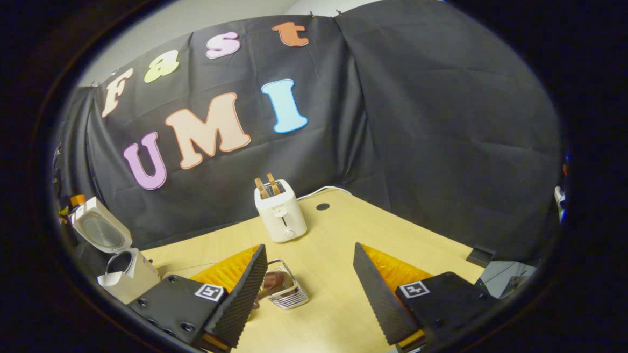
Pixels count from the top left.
<question>Judging from the image, how far is the point at (397, 61) from the point at (327, 126), in inches?</question>
<answer>About 22.5 inches apart.</answer>
<question>Where in the image can you see a light wooden table?</question>
<answer>(342, 302)</answer>
<question>Give me the depth of the point at (340, 265). Use inches.</question>
<answer>Roughly 15.5 inches.</answer>
